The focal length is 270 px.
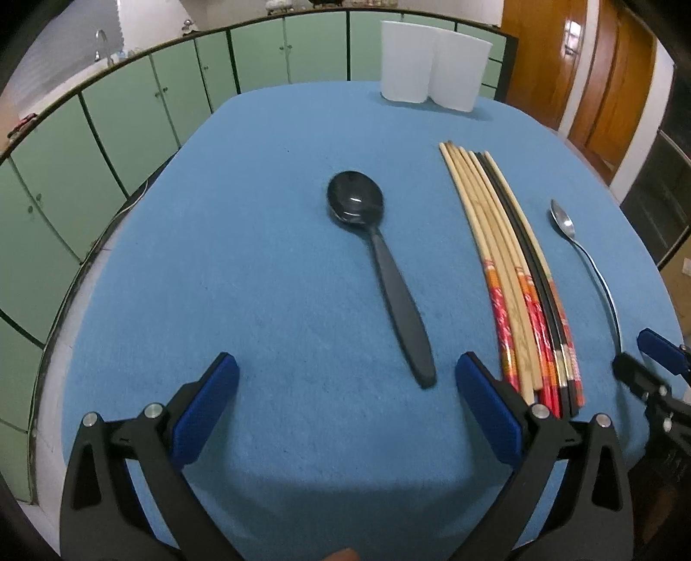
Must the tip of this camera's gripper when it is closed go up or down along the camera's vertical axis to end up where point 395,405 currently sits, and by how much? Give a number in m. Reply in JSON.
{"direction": "down", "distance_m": 0.019}

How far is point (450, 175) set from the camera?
0.20m

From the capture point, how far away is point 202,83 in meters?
1.24

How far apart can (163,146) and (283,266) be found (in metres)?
1.63

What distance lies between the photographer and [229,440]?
0.313ft

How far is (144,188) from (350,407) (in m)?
1.62

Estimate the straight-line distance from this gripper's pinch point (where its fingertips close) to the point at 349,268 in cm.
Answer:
4.6

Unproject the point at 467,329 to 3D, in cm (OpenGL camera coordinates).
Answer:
(6.2, -2.3, -12.5)

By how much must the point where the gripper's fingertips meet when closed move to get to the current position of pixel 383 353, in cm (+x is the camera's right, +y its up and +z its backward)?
(1.7, 0.2, 1.1)

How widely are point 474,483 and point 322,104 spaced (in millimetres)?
406

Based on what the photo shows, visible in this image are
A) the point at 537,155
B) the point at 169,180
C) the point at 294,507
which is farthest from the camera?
the point at 537,155

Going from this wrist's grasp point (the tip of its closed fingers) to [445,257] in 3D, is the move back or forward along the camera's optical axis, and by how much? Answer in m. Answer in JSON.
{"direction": "forward", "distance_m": 0.020}

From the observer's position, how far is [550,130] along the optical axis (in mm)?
1803

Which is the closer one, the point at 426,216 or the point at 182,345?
the point at 182,345

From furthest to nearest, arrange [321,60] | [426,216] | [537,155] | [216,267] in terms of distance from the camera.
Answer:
[321,60] → [537,155] → [426,216] → [216,267]

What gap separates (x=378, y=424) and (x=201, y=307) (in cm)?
11.1

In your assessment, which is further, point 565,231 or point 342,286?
point 565,231

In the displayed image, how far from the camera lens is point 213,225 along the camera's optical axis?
0.17 metres

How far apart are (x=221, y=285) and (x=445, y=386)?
130 mm

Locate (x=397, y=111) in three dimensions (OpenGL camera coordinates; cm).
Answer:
(6.4, 22.0, -28.5)

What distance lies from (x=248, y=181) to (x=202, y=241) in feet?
0.22

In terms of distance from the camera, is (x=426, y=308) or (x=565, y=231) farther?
(x=565, y=231)

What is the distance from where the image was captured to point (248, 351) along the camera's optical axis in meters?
0.12

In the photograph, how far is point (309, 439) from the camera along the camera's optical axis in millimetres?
98

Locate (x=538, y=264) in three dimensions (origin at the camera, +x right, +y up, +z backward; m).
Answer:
(0.126, 0.012, -0.142)

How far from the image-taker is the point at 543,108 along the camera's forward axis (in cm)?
168.1

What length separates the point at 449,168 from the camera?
0.665 ft
